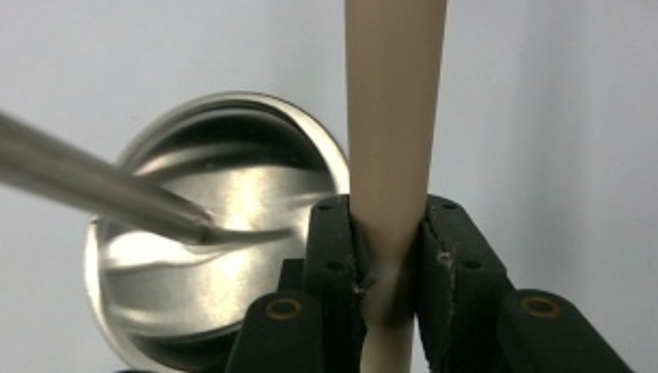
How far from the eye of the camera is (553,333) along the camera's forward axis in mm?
63

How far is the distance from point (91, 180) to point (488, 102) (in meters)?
0.163

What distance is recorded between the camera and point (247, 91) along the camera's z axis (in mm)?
255

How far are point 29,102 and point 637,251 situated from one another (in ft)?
1.169

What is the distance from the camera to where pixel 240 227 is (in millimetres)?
227

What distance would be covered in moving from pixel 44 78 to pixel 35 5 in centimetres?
6.6

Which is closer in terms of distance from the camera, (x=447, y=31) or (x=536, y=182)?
(x=536, y=182)

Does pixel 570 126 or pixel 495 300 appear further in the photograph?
pixel 570 126

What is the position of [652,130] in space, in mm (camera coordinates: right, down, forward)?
(131, -23, 185)

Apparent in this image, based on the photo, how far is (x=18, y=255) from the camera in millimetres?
280

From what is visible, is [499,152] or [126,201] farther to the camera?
[499,152]

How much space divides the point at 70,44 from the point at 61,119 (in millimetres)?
56

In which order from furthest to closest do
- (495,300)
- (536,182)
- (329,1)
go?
(329,1) → (536,182) → (495,300)

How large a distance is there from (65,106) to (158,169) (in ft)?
0.330

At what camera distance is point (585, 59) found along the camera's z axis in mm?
201

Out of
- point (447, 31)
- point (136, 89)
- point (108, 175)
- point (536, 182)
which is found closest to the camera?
point (108, 175)

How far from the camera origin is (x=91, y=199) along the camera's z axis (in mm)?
146

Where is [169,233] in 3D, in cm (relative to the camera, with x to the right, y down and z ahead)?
(-6.3, 1.9, 18.7)

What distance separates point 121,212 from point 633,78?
207 millimetres

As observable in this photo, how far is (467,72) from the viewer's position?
21.8cm

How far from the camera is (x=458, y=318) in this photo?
0.242 ft

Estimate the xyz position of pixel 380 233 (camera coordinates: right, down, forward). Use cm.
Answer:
(1.0, 0.9, 8.8)

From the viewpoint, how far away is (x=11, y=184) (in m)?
0.126
